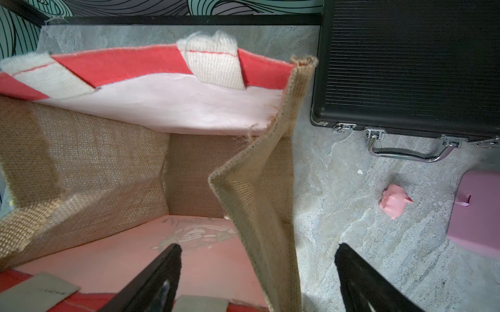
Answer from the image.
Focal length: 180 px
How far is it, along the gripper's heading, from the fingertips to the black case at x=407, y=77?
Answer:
about 0.206 m
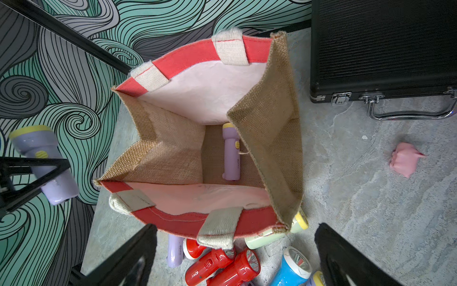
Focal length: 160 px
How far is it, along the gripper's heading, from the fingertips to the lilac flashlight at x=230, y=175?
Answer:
about 0.230 m
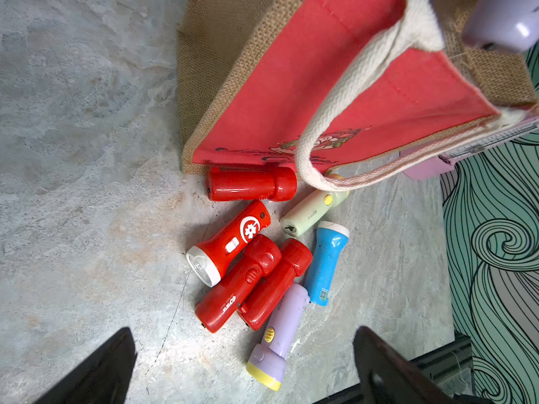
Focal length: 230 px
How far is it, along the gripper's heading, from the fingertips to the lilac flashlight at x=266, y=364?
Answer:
about 0.099 m
